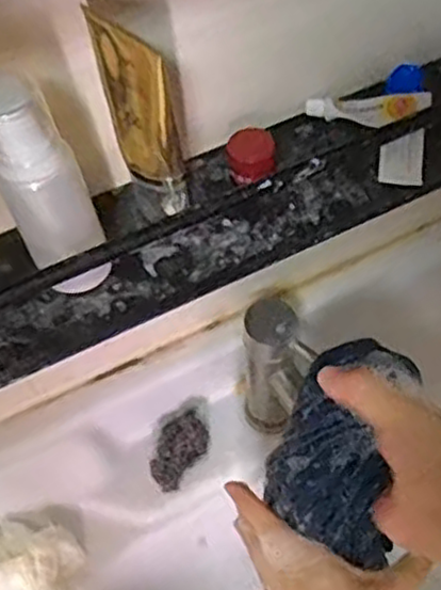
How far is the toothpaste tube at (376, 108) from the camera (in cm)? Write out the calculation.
Opposite edges: (304, 112), (431, 104)
Real size ≈ 8.9 cm
Apparent size = √((431 − 304)² + (112 − 104)²) = 127 px
Focal length ≈ 740 px
Distance = focal length × real size / apparent size = 740 × 8.9 / 127 = 51.9 cm
